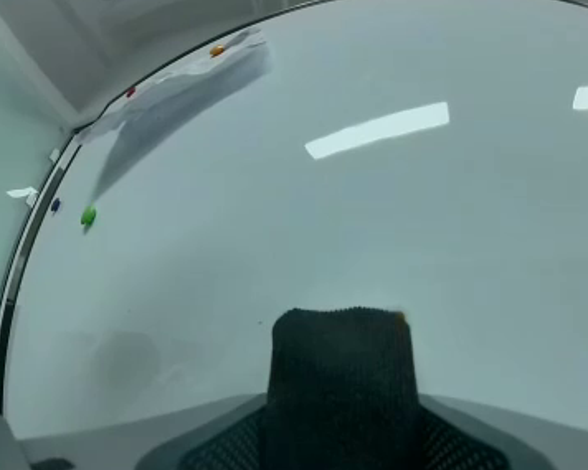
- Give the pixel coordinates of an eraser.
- (341, 399)
